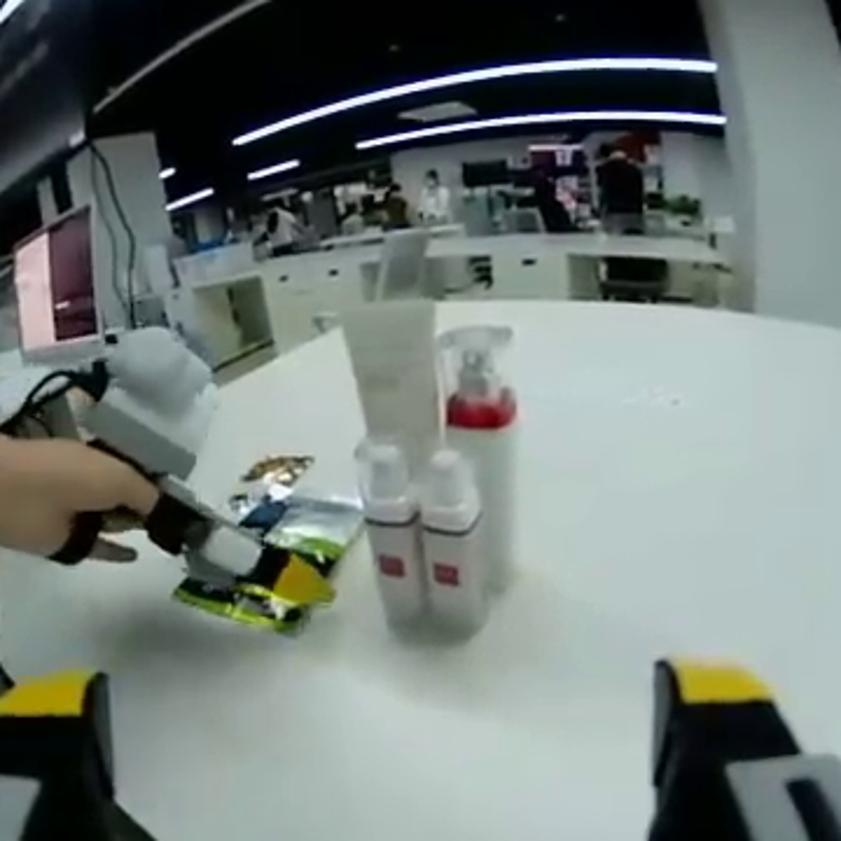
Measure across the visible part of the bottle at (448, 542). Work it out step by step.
Real size ~ 3.0 cm
Edges: (423, 545), (481, 540)
Size in the image = sqrt((481 - 423)**2 + (545 - 540)**2) = 58 px
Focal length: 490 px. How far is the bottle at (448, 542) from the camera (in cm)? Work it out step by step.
Depth = focal length * real size / size in the image = 490 * 3.0 / 58 = 25.3 cm
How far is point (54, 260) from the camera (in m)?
0.648
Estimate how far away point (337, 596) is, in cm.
32.7
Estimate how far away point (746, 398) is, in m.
0.489
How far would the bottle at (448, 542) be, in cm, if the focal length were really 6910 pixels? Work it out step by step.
Depth = focal length * real size / size in the image = 6910 * 3.0 / 58 = 357.4 cm
